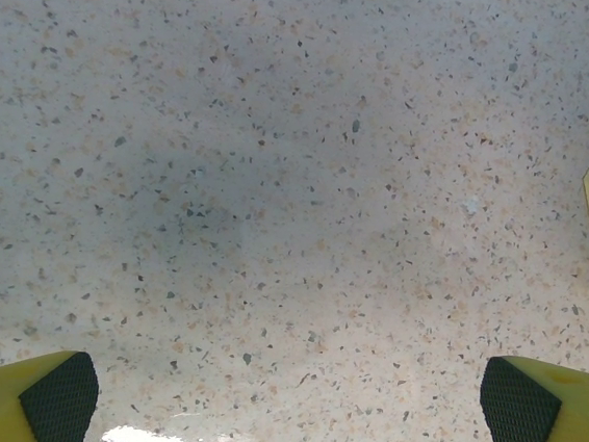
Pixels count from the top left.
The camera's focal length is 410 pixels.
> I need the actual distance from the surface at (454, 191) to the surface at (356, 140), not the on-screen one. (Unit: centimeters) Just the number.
5.0
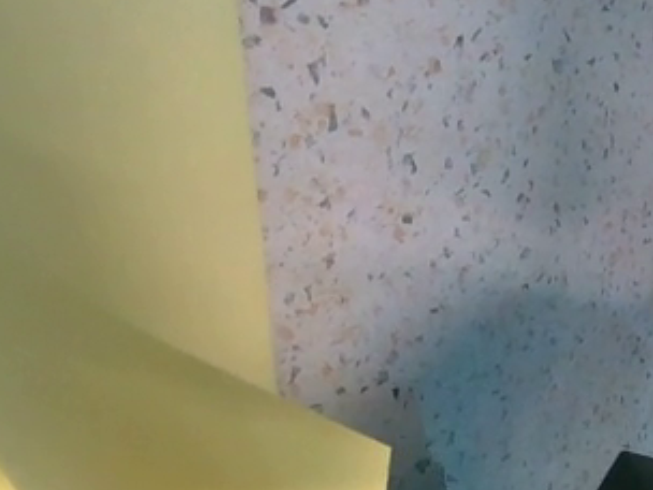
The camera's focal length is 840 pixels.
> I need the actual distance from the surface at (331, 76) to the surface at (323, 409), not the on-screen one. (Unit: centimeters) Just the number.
6.0
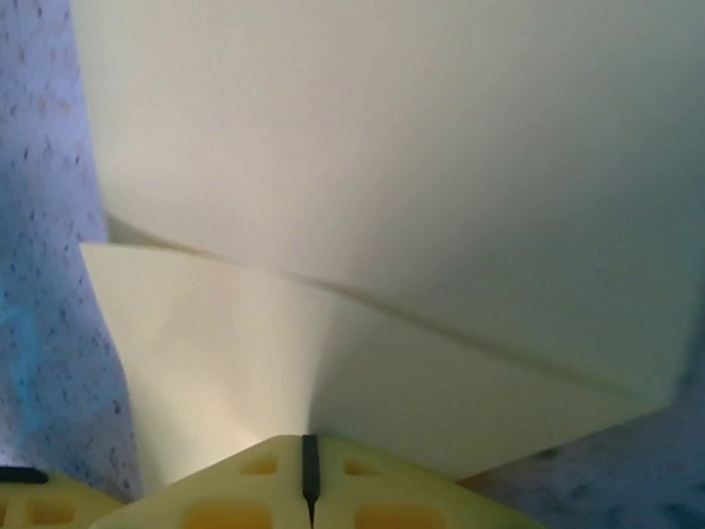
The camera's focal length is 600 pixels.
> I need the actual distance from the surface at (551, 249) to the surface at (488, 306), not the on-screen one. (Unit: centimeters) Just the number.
1.0
